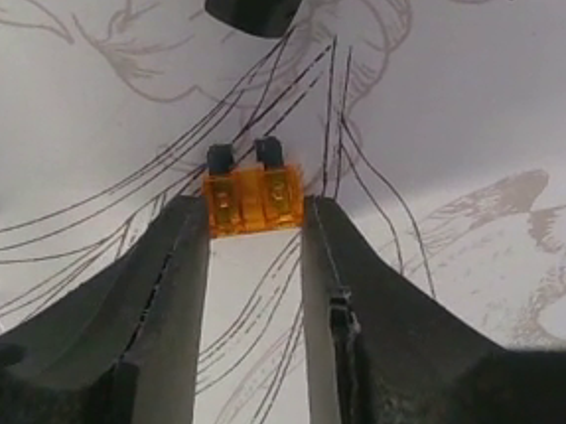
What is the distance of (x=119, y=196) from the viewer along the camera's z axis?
0.149 metres

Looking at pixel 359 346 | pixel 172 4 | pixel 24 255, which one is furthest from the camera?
pixel 24 255

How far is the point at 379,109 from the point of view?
14.4 centimetres

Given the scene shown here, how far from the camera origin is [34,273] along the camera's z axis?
6.16 inches

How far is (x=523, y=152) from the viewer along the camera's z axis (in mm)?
149

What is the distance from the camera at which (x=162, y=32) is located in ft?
0.439

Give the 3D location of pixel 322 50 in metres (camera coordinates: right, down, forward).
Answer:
(0.007, -0.029, 0.137)

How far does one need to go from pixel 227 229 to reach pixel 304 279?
0.017 metres

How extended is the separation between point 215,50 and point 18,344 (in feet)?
0.240

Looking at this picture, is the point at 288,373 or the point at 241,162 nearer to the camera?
the point at 241,162

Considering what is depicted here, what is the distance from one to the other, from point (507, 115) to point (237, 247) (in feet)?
0.191

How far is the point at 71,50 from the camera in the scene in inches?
5.30

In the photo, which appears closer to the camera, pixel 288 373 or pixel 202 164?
pixel 202 164

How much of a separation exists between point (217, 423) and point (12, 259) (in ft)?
0.193

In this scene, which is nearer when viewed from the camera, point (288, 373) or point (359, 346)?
point (359, 346)

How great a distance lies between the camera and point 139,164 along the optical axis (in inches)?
5.76

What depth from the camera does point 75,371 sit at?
68 mm

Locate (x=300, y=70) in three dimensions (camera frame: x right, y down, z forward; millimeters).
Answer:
(3, -26, 139)

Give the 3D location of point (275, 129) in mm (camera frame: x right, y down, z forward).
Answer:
(-2, -16, 144)

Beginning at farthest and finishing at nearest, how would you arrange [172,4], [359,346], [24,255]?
[24,255], [172,4], [359,346]

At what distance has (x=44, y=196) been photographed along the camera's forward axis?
0.148m

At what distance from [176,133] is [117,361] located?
0.077m
